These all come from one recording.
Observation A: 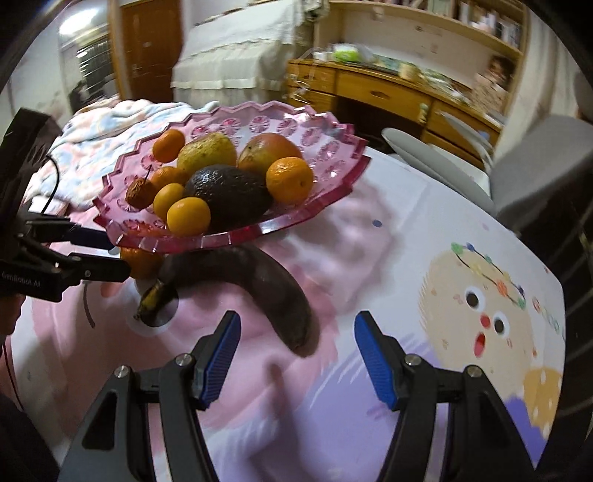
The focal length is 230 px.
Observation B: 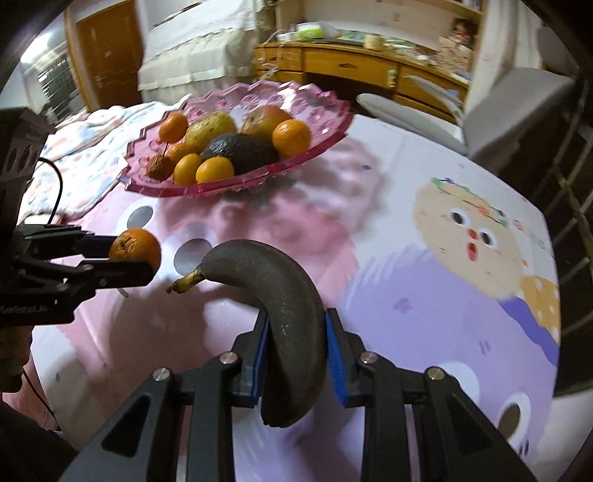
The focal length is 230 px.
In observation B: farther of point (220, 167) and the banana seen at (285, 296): point (220, 167)
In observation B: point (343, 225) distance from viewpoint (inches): 8.3
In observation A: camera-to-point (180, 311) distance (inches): 6.3
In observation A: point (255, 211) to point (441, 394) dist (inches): 7.3
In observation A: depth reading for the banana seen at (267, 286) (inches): 5.9
